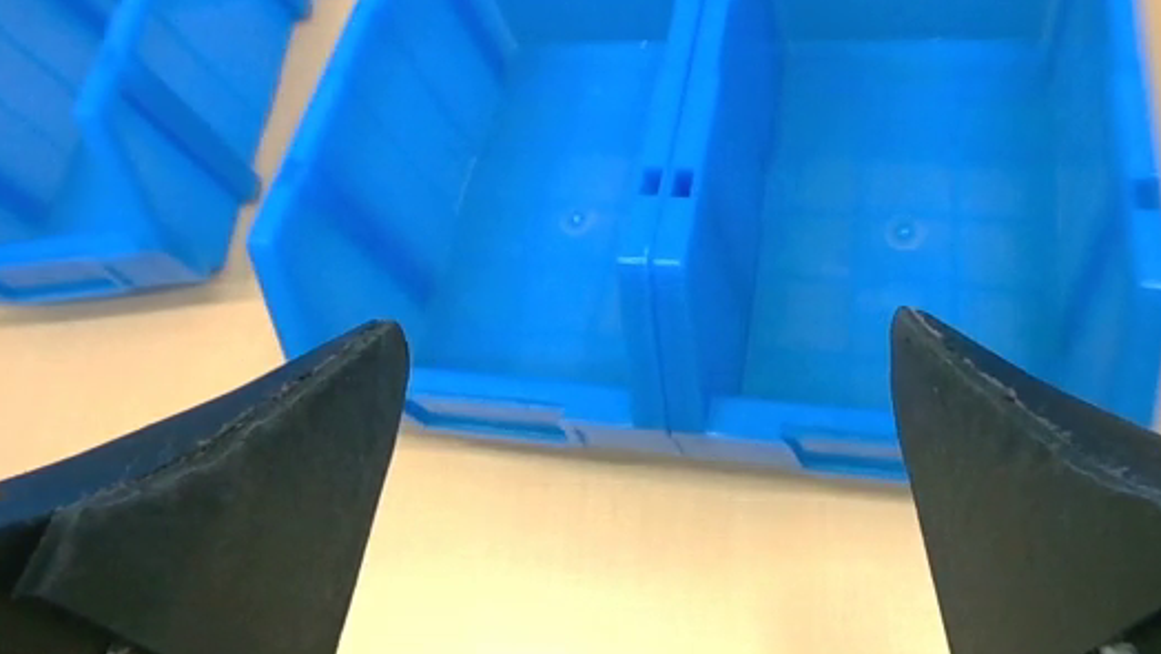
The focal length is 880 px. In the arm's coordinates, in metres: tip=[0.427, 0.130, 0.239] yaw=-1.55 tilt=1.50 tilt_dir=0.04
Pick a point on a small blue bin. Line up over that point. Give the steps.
Small blue bin: pixel (131, 5)
Going straight down, the gripper lands at: (789, 607)
Error right in the image ≈ -0.267 m
Error up in the image ≈ 0.245 m
Image right, in the arm's axes = (cos(yaw), sin(yaw)) = (cos(-1.55), sin(-1.55)) = (0.021, -1.000)
Image up, in the arm's axes = (-sin(yaw), cos(yaw)) = (1.000, 0.021)
Move = error right · image right + error up · image up = -0.267 · (0.021, -1.000) + 0.245 · (1.000, 0.021) = (0.239, 0.272) m
Target = tip + move = (0.427, 0.130) + (0.239, 0.272) = (0.666, 0.402) m
Distance to move = √(0.239² + 0.272²) = 0.362 m
Lined up before the move (within 0.02 m)? 0.362 ≥ 0.02, so no
